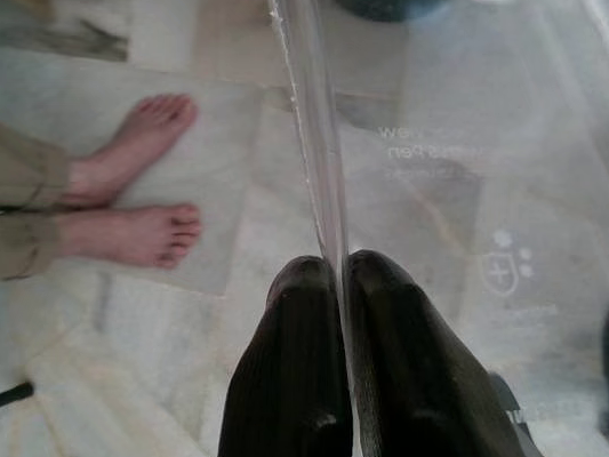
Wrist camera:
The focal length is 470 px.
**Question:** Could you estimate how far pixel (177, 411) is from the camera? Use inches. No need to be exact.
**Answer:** around 28 inches

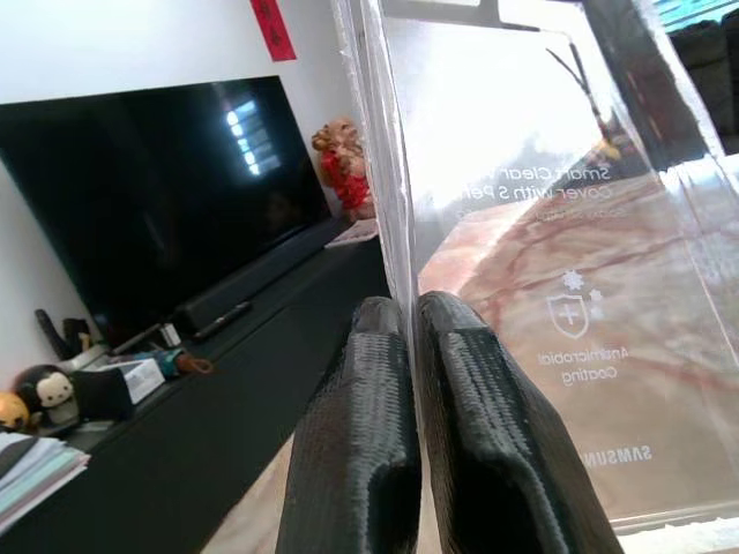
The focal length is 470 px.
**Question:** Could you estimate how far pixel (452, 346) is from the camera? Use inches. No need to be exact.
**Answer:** around 3 inches

